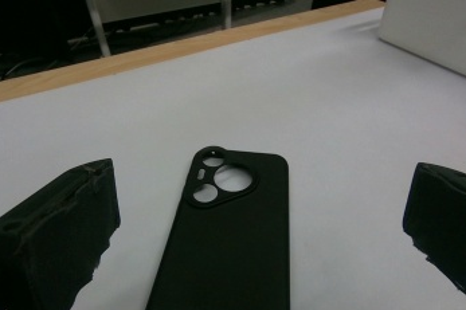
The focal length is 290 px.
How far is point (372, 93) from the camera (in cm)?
33.0
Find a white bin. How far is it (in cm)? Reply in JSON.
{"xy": [459, 40], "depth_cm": 34.3}
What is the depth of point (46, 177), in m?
0.23
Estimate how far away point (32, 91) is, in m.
0.35
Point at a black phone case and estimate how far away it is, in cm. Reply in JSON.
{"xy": [231, 242], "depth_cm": 18.3}
